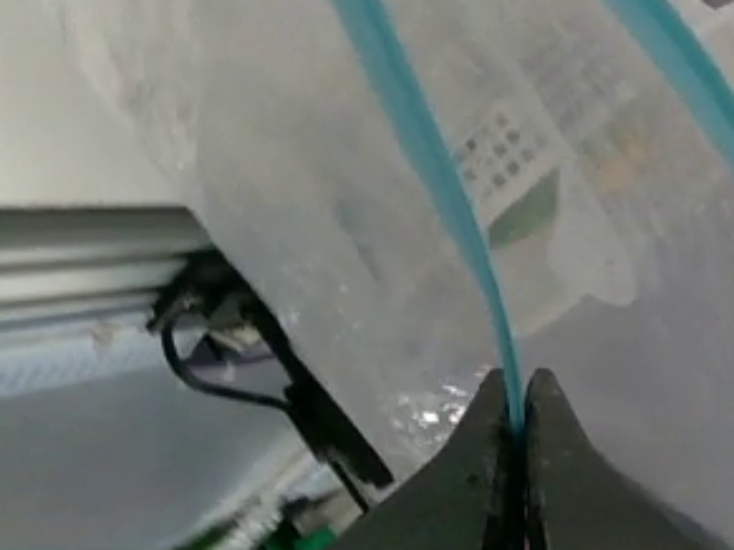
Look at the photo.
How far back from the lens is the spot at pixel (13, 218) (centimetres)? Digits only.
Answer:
47.2
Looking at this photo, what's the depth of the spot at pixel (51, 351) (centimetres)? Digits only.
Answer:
60.3
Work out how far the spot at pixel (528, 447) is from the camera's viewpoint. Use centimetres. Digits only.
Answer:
11.0
